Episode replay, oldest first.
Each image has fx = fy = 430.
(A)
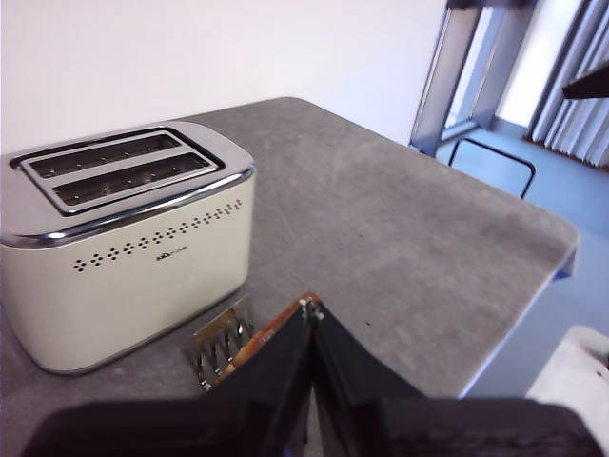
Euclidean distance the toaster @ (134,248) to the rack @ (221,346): 16.4cm
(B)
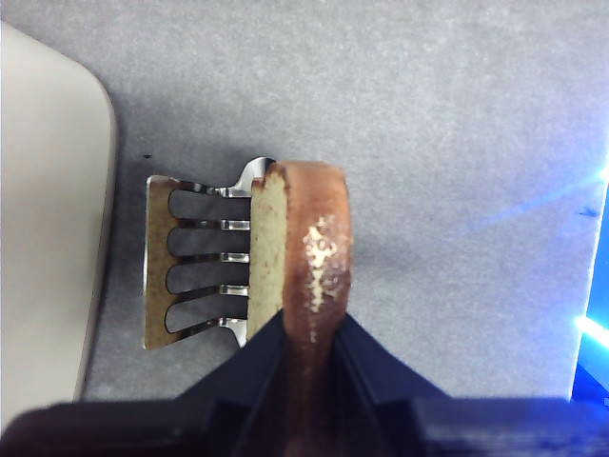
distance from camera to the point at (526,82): 22.9cm
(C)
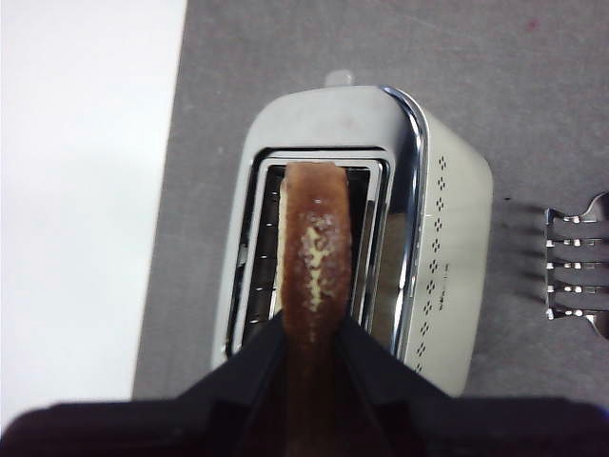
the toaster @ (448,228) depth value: 29.4cm
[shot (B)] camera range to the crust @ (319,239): 10.4cm
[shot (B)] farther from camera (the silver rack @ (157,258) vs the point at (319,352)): The silver rack @ (157,258)
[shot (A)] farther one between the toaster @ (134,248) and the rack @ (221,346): The rack
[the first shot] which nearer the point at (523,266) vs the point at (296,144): The point at (523,266)
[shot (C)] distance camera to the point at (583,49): 36.5cm
